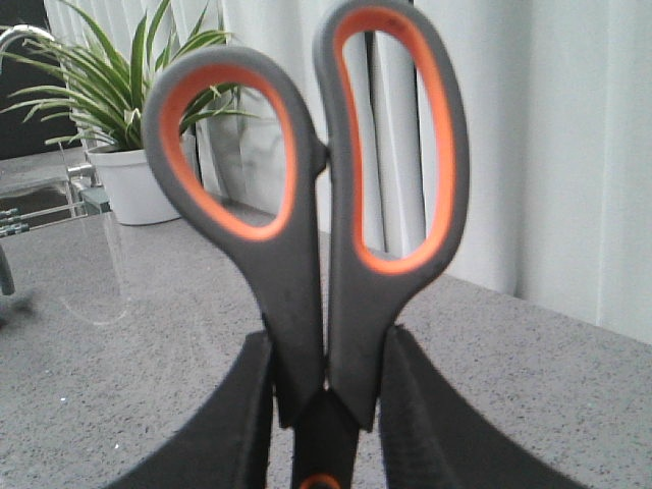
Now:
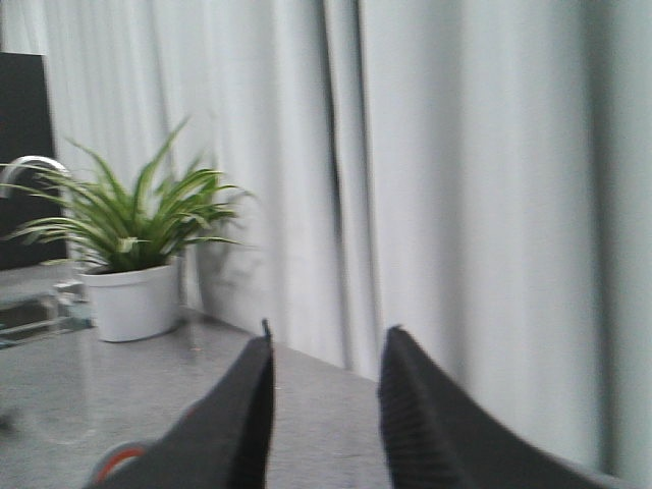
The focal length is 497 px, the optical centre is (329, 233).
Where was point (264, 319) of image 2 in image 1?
hidden
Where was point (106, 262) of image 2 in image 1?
[113, 141]
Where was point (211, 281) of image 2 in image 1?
[228, 162]
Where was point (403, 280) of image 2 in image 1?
hidden
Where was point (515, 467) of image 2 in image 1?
on the gripper
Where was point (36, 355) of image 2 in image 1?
[54, 239]
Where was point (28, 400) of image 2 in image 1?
[50, 284]
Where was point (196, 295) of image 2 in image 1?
[213, 178]
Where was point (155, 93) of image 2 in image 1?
out of view
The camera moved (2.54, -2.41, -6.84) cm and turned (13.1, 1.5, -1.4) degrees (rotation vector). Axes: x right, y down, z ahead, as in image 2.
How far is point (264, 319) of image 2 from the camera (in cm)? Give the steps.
Same point in image 1: hidden, so can't triangulate
Depth by eye ≈ 87.4 cm
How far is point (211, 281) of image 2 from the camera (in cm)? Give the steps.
Same point in image 1: (228, 162)
Lens distortion: small
Corrected for the turn = (228, 162) rotated by (-13.1, -1.5, 1.4) degrees = (215, 274)
Disparity in y = 274 - 281 = -7 px, too small to triangulate
Depth by eye ≈ 101.6 cm
